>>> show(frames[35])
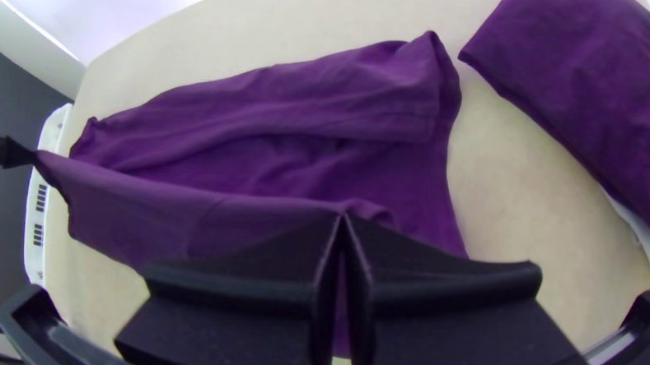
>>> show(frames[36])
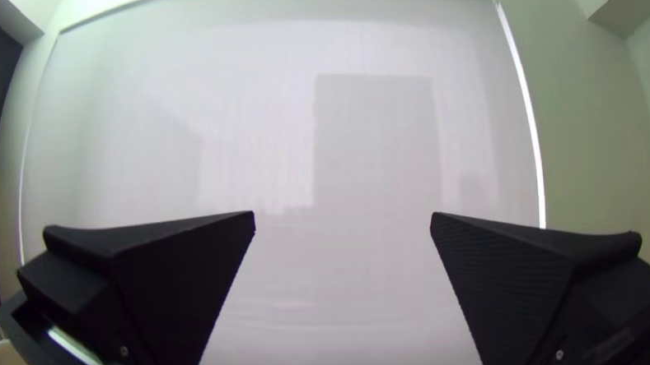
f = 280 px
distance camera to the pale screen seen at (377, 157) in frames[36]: 0.629 meters
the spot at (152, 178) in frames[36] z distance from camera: 0.633 meters
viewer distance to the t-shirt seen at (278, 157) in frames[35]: 0.237 meters
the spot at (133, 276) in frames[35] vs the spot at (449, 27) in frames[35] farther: the spot at (133, 276) in frames[35]
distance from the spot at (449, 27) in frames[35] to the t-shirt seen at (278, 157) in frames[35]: 0.208 meters
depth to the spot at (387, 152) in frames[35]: 0.212 meters
